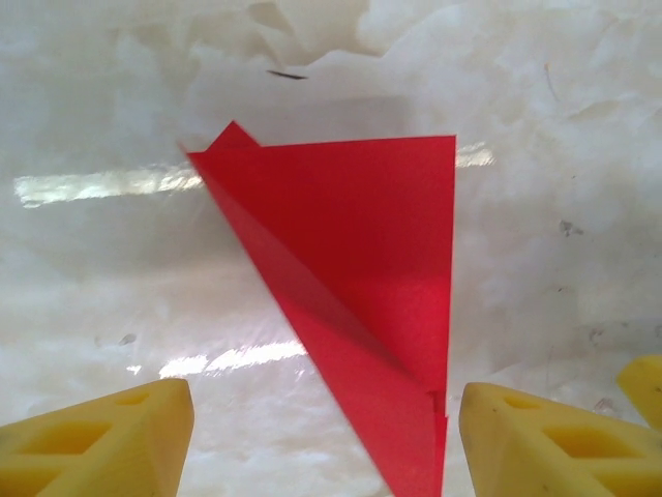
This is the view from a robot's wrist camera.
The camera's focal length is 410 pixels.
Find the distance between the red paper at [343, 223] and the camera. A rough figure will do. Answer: about 6 inches
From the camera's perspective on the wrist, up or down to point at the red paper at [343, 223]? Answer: up
